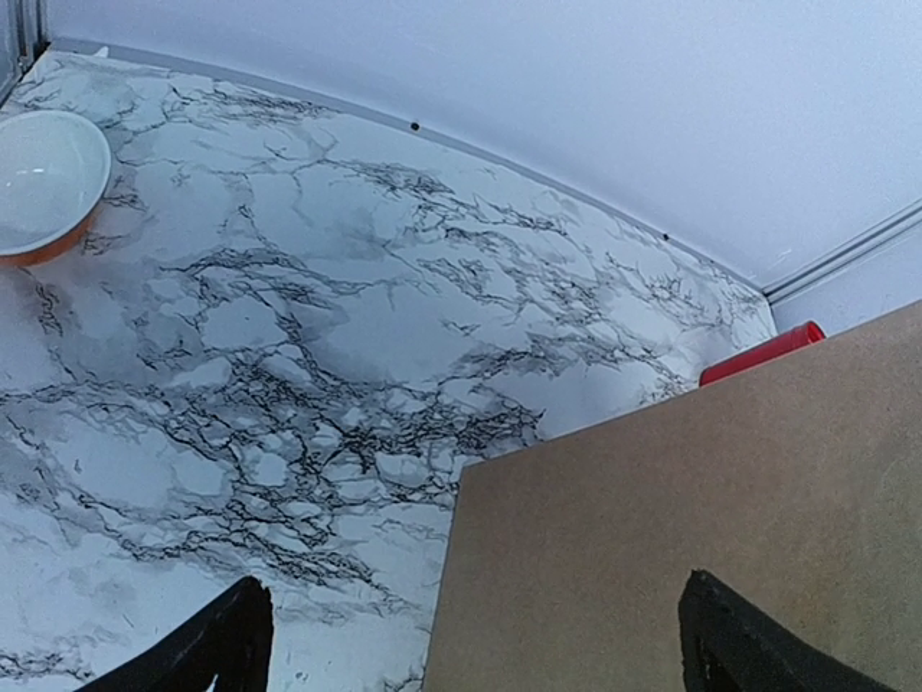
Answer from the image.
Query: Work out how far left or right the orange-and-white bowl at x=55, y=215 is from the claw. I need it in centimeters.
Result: left: 27.9 centimeters
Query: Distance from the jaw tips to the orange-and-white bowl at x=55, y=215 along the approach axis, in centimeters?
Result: 18.8 centimeters
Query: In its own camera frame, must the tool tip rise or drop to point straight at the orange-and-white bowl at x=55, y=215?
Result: up
